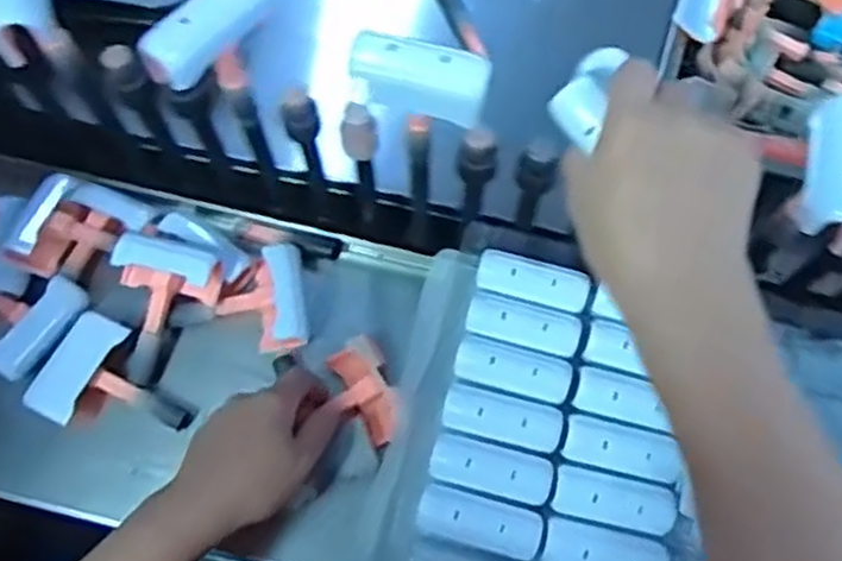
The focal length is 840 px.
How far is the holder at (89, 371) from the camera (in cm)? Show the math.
Endpoints: (30, 410), (195, 411)
True span ≈ 11.8 cm
Span in pixels = sqrt((195 - 30)^2 + (411 - 410)^2) = 165 px
Distance = focal length * true span / span in pixels = 840 * 11.8 / 165 = 60.1 cm
